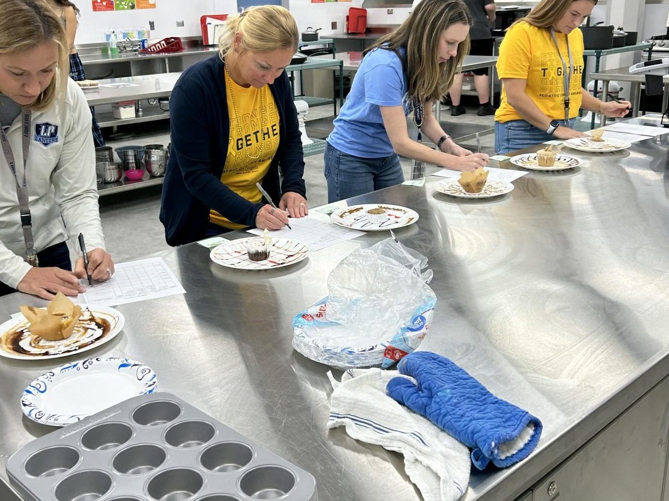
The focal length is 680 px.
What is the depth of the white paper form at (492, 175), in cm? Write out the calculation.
Edges: (434, 172), (522, 176)
Physical size ≈ 31.6 cm
Size in the image = √((522 − 434)² + (176 − 172)²) = 88 px
Distance = focal length × physical size / size in the image = 680 × 31.6 / 88 = 244.2 cm
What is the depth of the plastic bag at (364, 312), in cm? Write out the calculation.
Edges: (293, 318), (432, 318)
Physical size ≈ 25.7 cm
Size in the image = 432 − 293 = 139 px
Distance = focal length × physical size / size in the image = 680 × 25.7 / 139 = 125.7 cm
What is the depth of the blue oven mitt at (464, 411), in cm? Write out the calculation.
Edges: (397, 364), (530, 454)
Physical size ≈ 23.0 cm
Size in the image = √((530 − 397)² + (454 − 364)²) = 161 px
Distance = focal length × physical size / size in the image = 680 × 23.0 / 161 = 97.1 cm
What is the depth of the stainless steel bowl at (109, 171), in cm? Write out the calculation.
Edges: (96, 172), (122, 172)
Physical size ≈ 18.4 cm
Size in the image = 122 − 96 = 26 px
Distance = focal length × physical size / size in the image = 680 × 18.4 / 26 = 481.2 cm
